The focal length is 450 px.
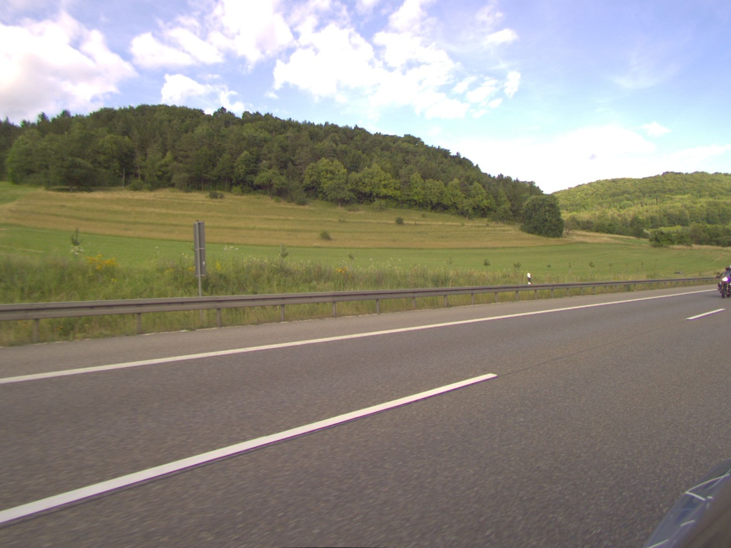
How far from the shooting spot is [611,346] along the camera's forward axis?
30.0 ft

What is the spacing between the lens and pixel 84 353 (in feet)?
24.6

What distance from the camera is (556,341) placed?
9580mm

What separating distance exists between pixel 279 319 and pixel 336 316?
6.90 feet

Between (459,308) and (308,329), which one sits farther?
(459,308)

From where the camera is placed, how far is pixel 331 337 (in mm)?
9632

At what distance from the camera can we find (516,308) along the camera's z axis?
56.5 feet

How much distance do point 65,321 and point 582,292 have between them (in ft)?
89.2

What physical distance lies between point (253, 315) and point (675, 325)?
11844 mm

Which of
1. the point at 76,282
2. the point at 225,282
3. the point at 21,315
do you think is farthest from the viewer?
the point at 225,282

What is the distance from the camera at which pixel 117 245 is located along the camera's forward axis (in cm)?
6609

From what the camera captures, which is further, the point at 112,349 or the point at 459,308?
the point at 459,308

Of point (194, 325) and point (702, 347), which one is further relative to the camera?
point (194, 325)

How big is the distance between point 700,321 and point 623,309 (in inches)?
145

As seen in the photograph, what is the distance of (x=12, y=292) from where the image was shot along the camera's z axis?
11.8 metres

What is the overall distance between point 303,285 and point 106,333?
10138mm

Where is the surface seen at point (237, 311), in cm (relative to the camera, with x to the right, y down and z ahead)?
(-414, 116, 1447)

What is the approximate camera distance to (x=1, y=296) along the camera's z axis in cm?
1150

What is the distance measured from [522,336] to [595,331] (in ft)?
7.02

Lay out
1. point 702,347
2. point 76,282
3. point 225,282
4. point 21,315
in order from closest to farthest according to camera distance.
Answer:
point 21,315 → point 702,347 → point 76,282 → point 225,282

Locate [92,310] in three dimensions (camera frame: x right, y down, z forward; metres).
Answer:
(-5.83, 0.75, 9.36)

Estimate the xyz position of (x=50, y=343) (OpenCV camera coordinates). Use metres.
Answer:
(-5.98, 1.27, 8.25)

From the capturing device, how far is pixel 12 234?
60.2 m
